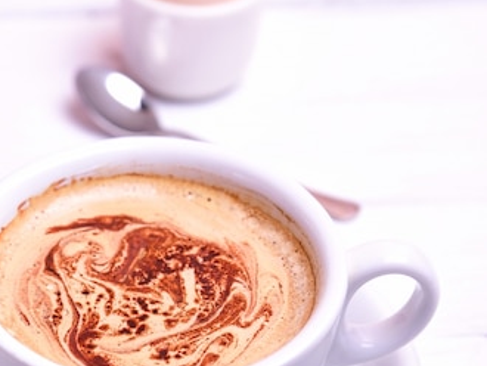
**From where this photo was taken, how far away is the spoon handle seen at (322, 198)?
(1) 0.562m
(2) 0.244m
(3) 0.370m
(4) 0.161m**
(1) 0.562m

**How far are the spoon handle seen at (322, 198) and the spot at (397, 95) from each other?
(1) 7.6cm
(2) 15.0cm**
(1) 7.6cm

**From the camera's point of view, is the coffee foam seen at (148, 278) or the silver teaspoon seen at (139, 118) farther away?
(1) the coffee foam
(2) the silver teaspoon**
(2) the silver teaspoon

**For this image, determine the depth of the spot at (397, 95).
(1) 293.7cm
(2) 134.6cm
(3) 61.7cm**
(3) 61.7cm

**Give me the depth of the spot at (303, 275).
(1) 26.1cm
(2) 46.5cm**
(2) 46.5cm

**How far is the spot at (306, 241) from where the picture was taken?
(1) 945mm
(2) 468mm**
(2) 468mm

